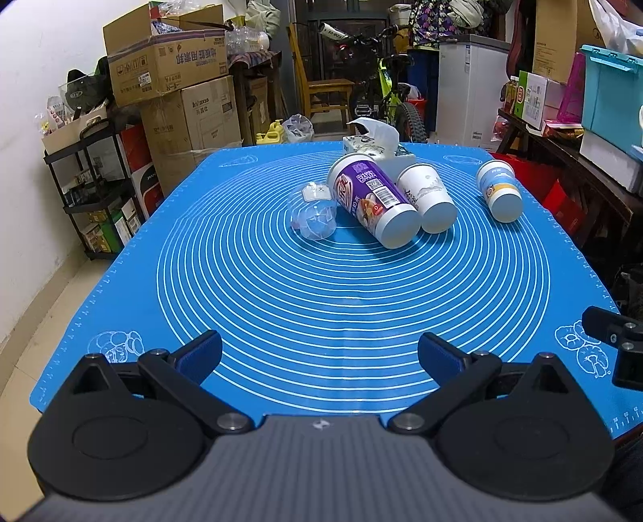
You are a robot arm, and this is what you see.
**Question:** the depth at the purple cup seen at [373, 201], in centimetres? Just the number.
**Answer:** 32.3

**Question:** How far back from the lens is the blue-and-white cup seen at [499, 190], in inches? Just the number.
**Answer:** 13.8

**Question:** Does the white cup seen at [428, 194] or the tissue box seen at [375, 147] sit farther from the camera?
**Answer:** tissue box

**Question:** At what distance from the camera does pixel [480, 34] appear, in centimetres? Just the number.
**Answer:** 144.8

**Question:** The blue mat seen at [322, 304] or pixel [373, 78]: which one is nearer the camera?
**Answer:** blue mat seen at [322, 304]

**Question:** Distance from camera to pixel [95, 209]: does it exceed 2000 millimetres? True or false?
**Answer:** false

